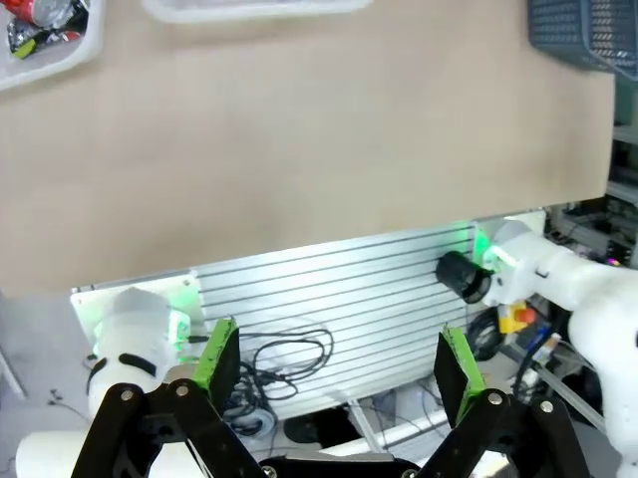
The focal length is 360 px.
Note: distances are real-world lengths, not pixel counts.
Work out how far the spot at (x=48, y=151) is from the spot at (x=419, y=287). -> Roughly 72.6 cm.
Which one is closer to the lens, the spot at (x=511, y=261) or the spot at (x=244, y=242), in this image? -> The spot at (x=244, y=242).
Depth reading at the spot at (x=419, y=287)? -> Roughly 76.9 cm.
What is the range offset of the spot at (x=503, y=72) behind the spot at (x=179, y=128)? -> Roughly 9.2 cm.
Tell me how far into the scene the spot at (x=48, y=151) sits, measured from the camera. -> Roughly 34.6 cm.
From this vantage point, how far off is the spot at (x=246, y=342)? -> Roughly 68.3 cm.
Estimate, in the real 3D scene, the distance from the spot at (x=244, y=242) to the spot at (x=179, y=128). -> Roughly 16.8 cm.
